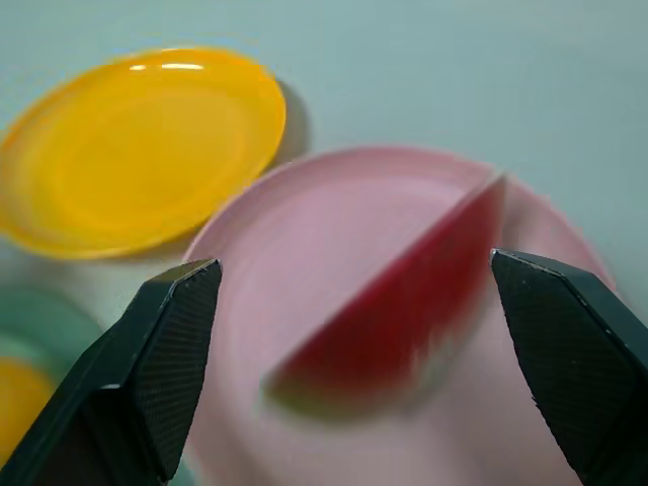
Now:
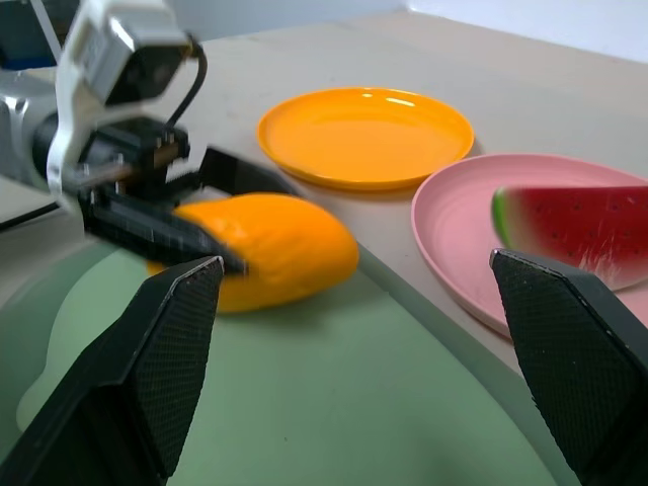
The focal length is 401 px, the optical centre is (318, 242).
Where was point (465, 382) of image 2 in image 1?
out of view
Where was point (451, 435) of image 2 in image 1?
out of view
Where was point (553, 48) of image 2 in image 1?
out of view
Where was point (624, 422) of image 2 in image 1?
on the gripper
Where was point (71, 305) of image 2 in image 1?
out of view
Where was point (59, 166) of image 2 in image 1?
out of view
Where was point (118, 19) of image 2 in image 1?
out of view
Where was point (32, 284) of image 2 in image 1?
out of view
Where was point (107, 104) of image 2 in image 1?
out of view
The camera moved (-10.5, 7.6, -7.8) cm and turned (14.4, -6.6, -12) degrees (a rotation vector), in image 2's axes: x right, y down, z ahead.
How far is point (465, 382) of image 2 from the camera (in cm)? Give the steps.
Same point in image 1: out of view, so can't triangulate
Depth ≈ 19.3 cm
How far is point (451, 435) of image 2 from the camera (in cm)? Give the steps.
Same point in image 1: out of view, so can't triangulate
Depth ≈ 17.3 cm
